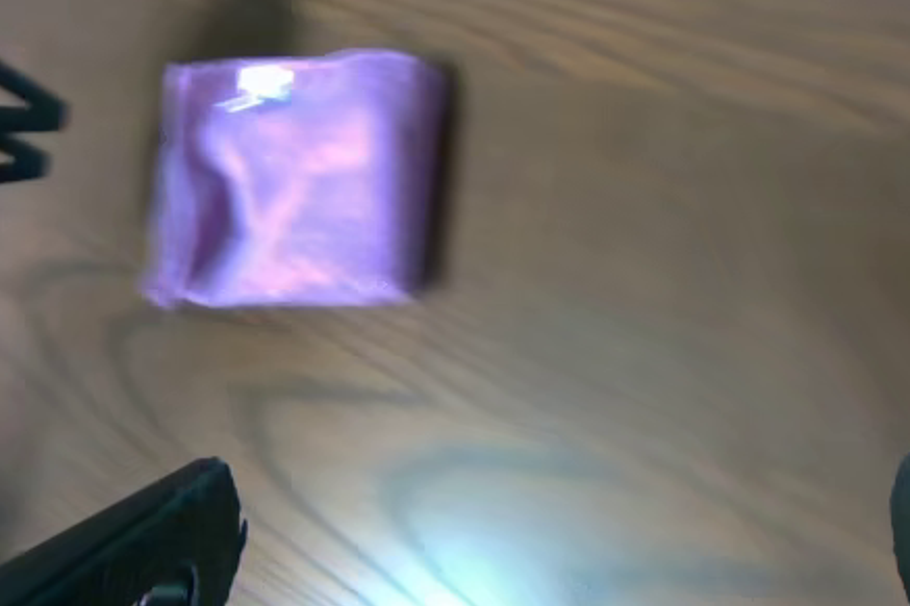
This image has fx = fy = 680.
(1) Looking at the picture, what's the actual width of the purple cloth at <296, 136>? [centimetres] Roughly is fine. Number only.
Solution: 15
